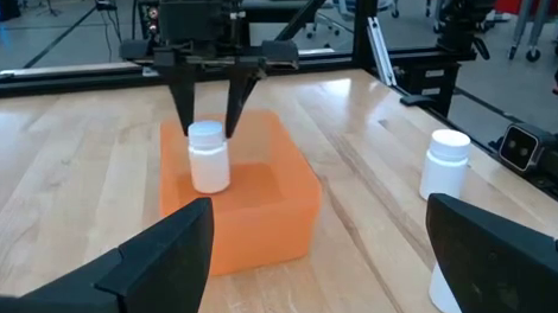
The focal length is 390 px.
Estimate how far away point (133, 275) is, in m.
0.064
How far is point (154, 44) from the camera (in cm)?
36.8
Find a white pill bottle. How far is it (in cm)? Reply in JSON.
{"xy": [209, 157], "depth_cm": 38.4}
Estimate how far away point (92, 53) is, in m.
3.309
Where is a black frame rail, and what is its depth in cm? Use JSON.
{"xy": [423, 77], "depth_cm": 84.3}
